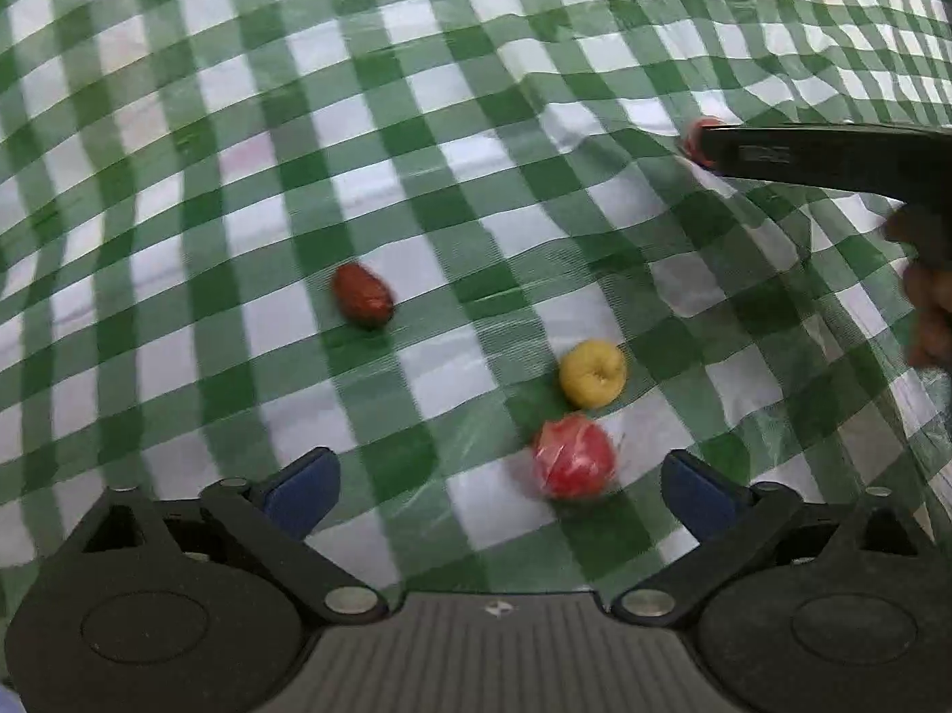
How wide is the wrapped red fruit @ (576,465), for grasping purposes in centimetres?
Probably around 2.9 cm.
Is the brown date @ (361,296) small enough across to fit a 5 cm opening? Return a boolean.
true
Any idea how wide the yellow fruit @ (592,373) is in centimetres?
It's about 2.9 cm across.
